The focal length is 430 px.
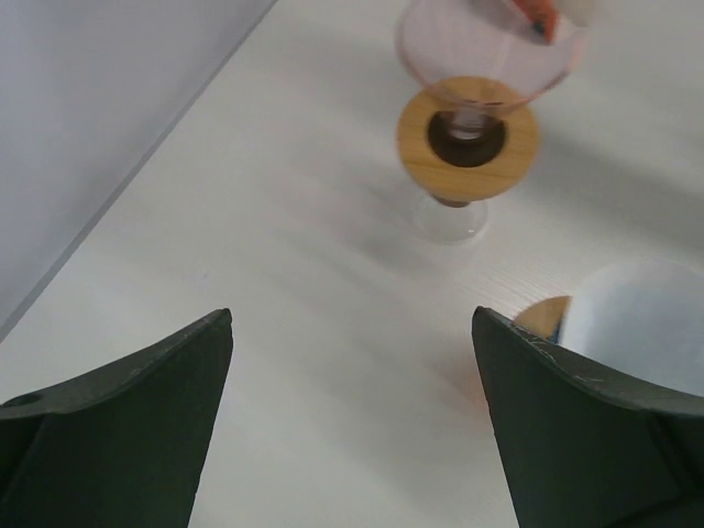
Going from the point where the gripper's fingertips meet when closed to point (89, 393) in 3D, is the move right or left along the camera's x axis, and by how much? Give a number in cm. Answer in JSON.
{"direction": "left", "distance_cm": 4.8}

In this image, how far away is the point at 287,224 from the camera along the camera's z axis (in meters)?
0.521

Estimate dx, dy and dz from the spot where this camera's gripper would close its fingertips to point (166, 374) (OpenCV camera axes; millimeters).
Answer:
(-42, 7, -51)

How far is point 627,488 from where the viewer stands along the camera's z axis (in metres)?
0.066

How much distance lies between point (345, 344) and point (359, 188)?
7.46 inches

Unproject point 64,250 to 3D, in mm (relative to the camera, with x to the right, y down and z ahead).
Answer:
(-378, -22, 552)

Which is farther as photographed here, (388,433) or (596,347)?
(388,433)

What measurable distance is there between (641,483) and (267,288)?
1.504ft

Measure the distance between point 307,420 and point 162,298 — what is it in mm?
228

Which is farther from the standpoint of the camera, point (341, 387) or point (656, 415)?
point (341, 387)

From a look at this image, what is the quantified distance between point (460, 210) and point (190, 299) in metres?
0.333

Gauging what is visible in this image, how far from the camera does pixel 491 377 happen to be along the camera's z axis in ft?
0.426

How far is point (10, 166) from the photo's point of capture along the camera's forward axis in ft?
1.470

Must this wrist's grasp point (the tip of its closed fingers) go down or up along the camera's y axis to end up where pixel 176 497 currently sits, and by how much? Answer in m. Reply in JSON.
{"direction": "down", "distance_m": 0.039}

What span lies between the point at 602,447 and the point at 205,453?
104mm

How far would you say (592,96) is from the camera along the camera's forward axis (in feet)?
1.719

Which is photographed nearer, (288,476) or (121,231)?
(288,476)

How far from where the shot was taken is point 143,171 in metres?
0.573

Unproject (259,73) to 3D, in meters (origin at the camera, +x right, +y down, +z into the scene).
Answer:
(-0.136, -0.273, 0.601)

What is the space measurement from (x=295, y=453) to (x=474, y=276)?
266 millimetres

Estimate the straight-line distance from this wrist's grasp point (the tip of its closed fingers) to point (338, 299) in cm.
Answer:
33.4

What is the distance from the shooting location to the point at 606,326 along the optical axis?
247mm

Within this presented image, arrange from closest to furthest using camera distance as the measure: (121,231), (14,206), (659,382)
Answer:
(659,382), (14,206), (121,231)

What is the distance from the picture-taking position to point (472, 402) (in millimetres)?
431

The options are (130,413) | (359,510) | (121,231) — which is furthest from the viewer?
(121,231)

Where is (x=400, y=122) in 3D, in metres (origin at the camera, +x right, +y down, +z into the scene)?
(0.040, -0.127, 0.377)

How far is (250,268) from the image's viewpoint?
509 millimetres
